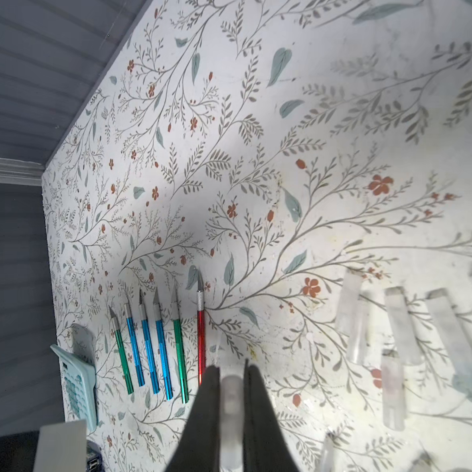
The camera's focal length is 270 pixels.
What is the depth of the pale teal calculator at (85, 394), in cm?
48.8
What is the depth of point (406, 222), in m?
0.18
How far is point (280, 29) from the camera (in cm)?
23.7
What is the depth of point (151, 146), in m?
0.37
